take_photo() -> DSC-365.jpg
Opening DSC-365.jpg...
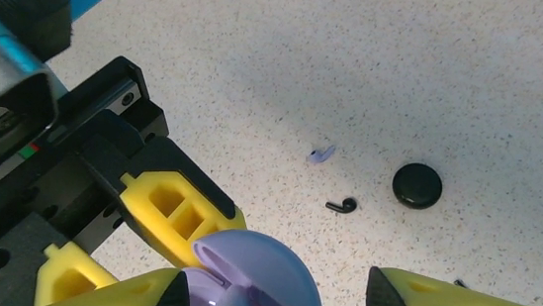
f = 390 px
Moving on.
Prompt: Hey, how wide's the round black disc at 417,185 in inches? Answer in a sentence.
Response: To fit around the round black disc at 417,185, the fingers should spread 1.9 inches.

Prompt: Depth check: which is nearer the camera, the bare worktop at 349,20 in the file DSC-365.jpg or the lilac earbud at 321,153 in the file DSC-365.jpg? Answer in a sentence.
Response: In the depth comparison of the bare worktop at 349,20 in the file DSC-365.jpg and the lilac earbud at 321,153 in the file DSC-365.jpg, the closer one is the lilac earbud.

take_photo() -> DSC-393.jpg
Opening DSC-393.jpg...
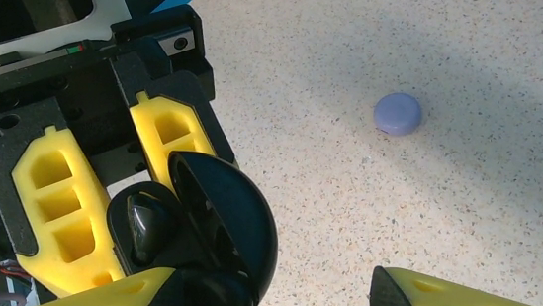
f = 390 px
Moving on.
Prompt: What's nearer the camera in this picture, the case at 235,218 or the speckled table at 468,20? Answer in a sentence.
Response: Measured from the camera, the closer of the case at 235,218 and the speckled table at 468,20 is the case.

